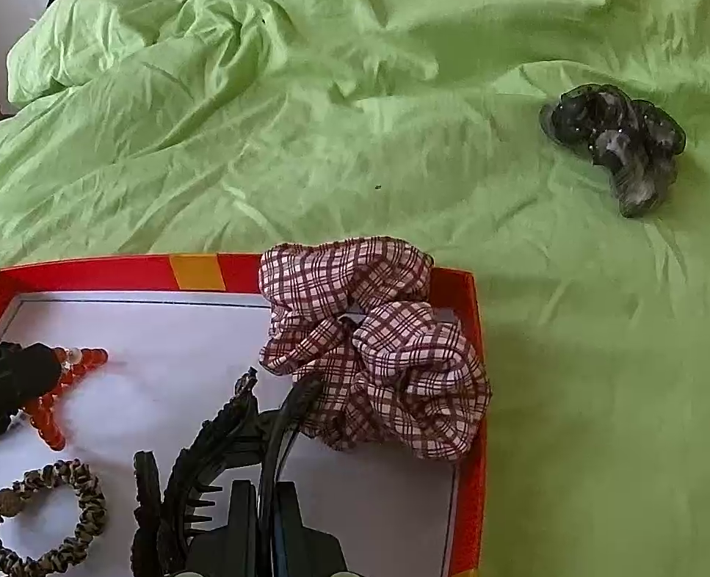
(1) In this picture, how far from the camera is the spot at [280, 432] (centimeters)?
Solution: Its depth is about 11 centimeters.
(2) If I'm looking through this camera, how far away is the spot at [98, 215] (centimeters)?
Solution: It's about 28 centimeters away.
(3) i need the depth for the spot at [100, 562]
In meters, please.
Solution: I'd say 0.12 meters.
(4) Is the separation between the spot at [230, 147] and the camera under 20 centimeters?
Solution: no
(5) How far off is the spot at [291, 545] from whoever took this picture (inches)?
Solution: Its depth is about 3 inches.
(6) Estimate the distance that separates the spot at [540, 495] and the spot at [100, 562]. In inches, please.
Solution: I get 6 inches.
